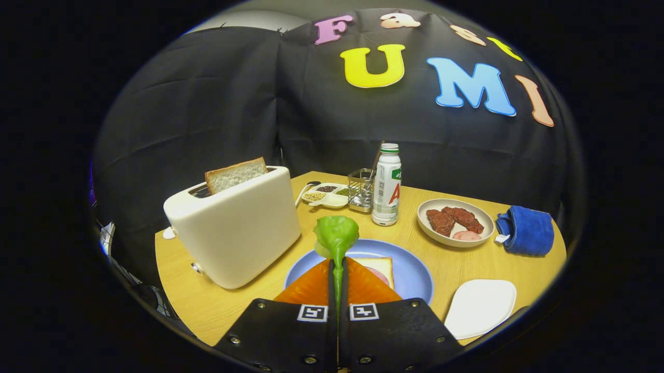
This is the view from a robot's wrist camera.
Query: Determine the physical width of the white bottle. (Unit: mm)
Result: Around 58 millimetres, I'd say.
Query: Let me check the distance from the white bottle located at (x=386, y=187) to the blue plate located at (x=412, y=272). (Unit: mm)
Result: 200 millimetres
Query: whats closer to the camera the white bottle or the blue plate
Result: The blue plate sits closer.
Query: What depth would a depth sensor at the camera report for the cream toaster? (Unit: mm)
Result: 183 millimetres from the camera.
